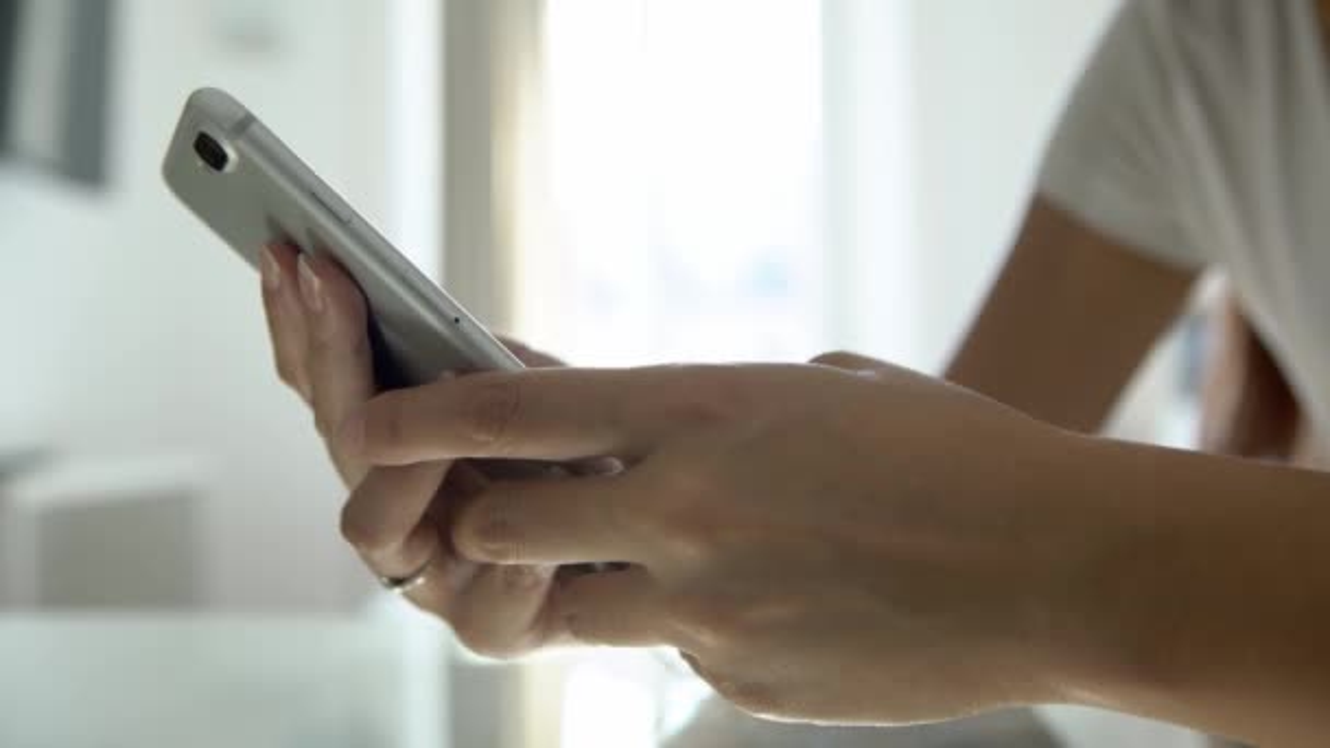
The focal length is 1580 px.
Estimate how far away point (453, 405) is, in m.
0.361
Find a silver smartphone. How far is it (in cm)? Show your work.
Pixel: (320, 224)
Opposite edges: (180, 119), (517, 368)
Apparent span = sqrt((517 - 180)^2 + (368 - 119)^2) = 419 px
Actual span: about 10.2 cm
Distance from the camera = focal length * actual span / apparent span = 1580 * 10.2 / 419 = 38.5 cm
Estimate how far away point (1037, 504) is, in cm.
32.5
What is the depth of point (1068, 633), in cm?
32.5
